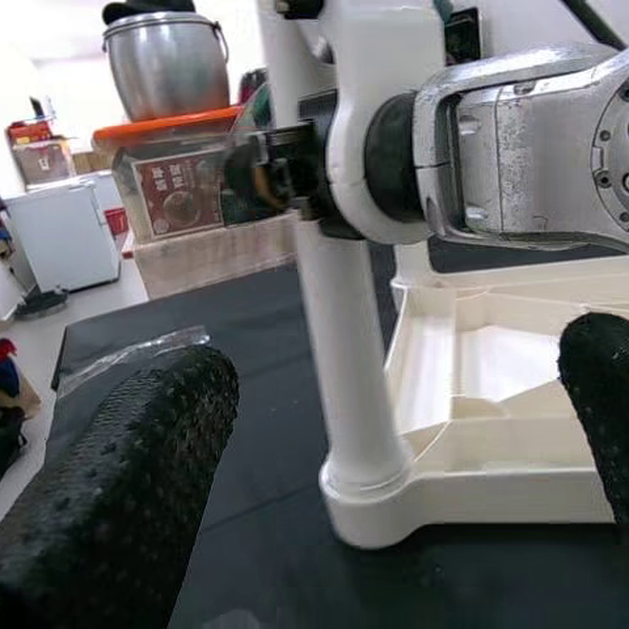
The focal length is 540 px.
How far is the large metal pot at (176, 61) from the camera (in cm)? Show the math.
True span ~ 26.4 cm
Endpoints: (112, 71), (226, 55)
Apparent span = sqrt((226 - 112)**2 + (71 - 55)**2) = 115 px
Distance from the camera = focal length * true span / apparent span = 540 * 26.4 / 115 = 124.0 cm
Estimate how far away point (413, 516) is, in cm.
28.2
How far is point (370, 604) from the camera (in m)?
0.252
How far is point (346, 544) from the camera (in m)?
0.289
